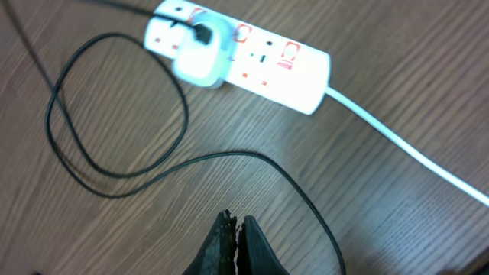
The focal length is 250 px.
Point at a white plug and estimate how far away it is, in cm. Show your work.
Position in the image: (204, 53)
Edges: (191, 83), (223, 19)
Size in pixels = sqrt((223 - 191)**2 + (83 - 19)**2) = 72 px
Actual size ~ 6.8 cm
Depth = focal length * actual size / size in pixels = 250 * 6.8 / 72 = 23.6 cm
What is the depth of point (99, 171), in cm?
33.0
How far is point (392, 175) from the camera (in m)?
0.265
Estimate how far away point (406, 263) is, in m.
0.271
